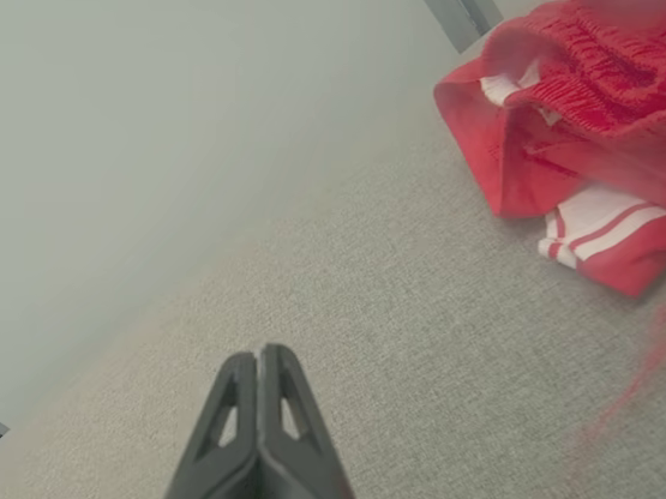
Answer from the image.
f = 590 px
[request] Find which of the surface at 148,325 and the surface at 463,382 lies farther from the camera.
[reply] the surface at 148,325
[request] Find which of the surface at 555,295 and the surface at 187,253 lies farther from the camera.
[reply] the surface at 187,253
[request] Find which of the surface at 89,494 and the surface at 531,84 lies farther from the camera.
[reply] the surface at 89,494
[request] Please compute the straight-line distance between the surface at 223,126 and the surface at 187,253. In millimeters, please.
[reply] about 199 mm
[request] Give me the range from the camera to the surface at 223,126. In millimeters, please.
[reply] about 813 mm
[request] If you measured straight from the surface at 148,325 to the surface at 531,84 with a ruler, what would you get? In millimeters, please.
[reply] about 375 mm
